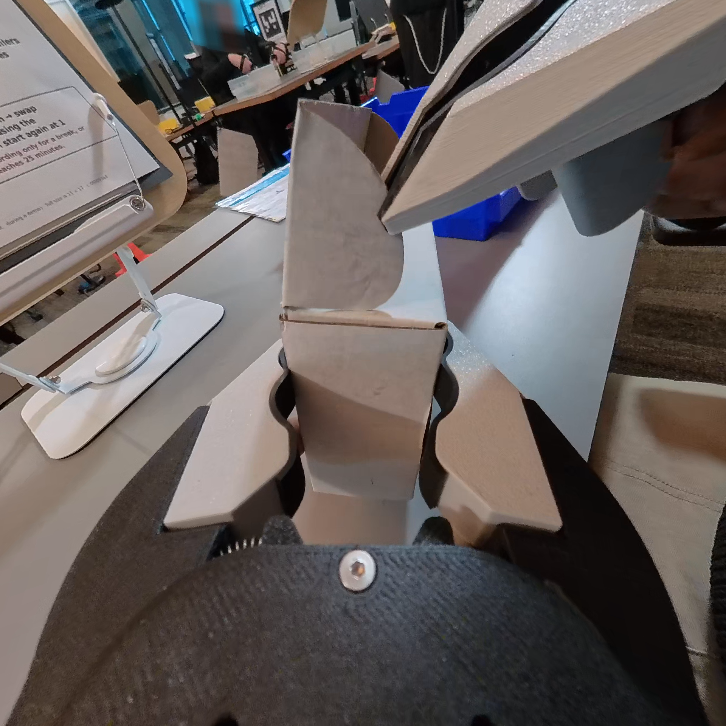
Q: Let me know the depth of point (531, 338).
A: 9.2 in from the camera.
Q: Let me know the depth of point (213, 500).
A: 2.5 in from the camera.
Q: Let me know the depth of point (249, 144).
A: 90.0 in from the camera.
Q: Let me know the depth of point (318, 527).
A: 7.4 in from the camera.
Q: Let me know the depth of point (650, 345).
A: 38.0 in from the camera.
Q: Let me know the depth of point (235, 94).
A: 82.4 in from the camera.
